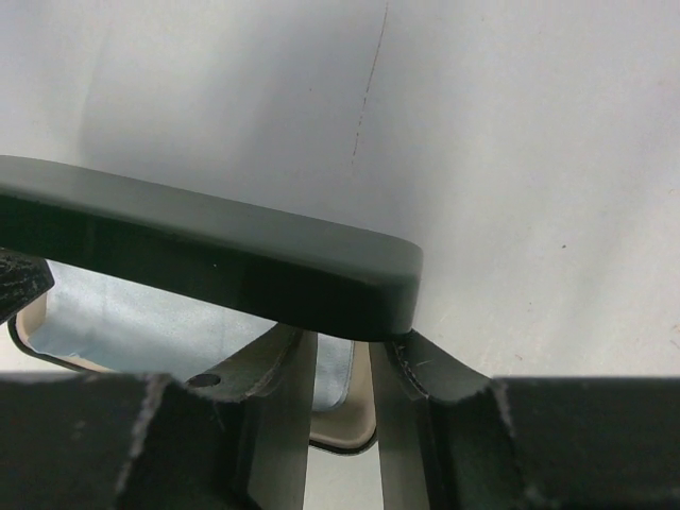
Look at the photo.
the light blue cloth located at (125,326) lateral displacement relative to the gripper ... left by 0.096 m
the light blue cloth along-axis offset from fingertips ... 0.011 m
